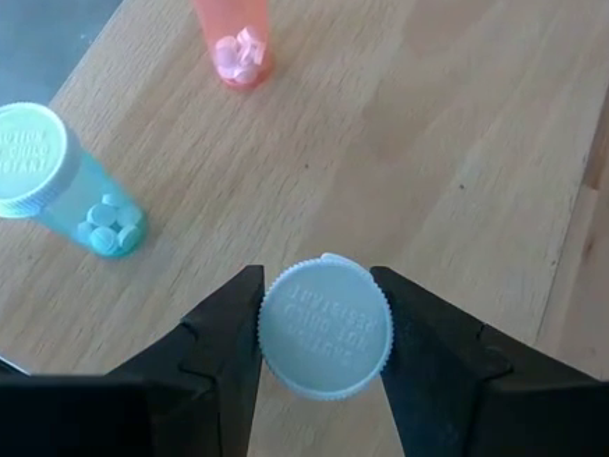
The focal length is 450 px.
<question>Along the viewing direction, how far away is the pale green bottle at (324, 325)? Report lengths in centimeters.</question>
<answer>Somewhere near 8.5 cm.</answer>
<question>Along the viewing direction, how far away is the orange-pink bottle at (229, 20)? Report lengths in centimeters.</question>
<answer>Somewhere near 14.7 cm.</answer>
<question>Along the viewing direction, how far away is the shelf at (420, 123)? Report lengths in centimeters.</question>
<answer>Somewhere near 16.6 cm.</answer>
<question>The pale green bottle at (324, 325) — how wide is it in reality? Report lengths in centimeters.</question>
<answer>2.5 cm wide.</answer>
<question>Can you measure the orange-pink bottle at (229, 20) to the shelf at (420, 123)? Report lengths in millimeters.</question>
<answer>It comes to 77 mm.</answer>
